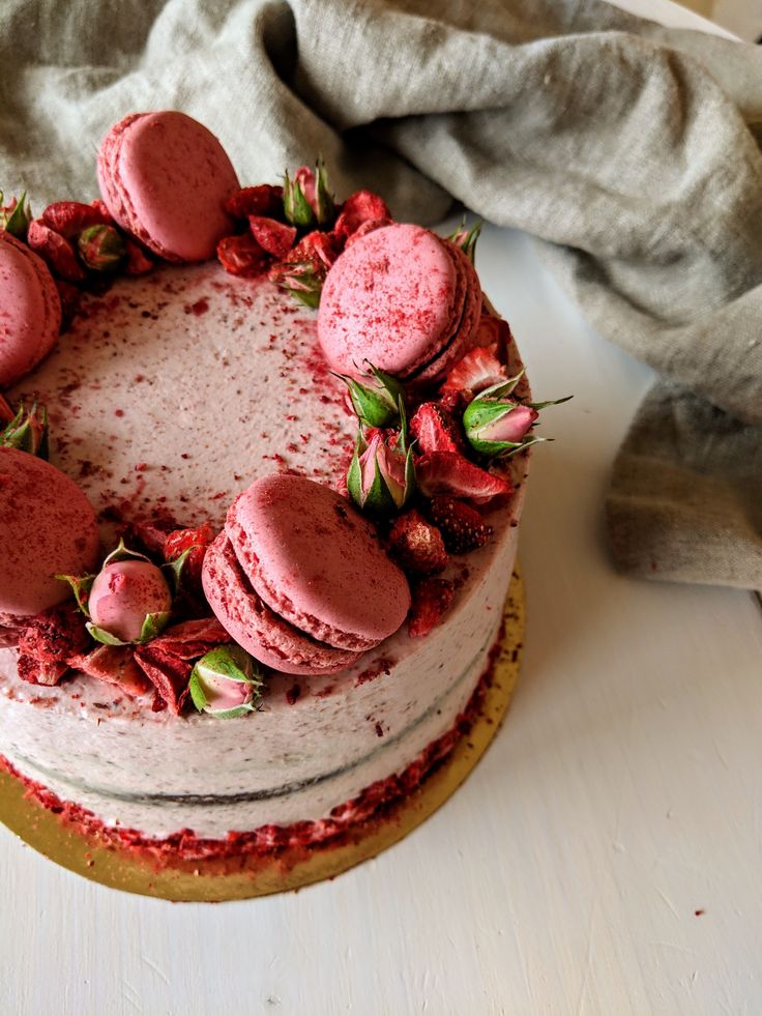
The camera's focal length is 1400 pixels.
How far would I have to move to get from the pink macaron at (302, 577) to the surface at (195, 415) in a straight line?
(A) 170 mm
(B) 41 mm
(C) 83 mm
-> C
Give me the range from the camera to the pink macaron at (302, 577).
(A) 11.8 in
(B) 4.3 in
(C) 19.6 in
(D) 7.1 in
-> A
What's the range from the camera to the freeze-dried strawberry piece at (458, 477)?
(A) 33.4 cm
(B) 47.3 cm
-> A
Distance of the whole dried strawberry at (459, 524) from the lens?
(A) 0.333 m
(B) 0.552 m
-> A
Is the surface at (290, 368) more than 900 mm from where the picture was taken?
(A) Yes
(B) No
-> B
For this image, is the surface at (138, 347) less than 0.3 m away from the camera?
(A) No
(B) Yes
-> A
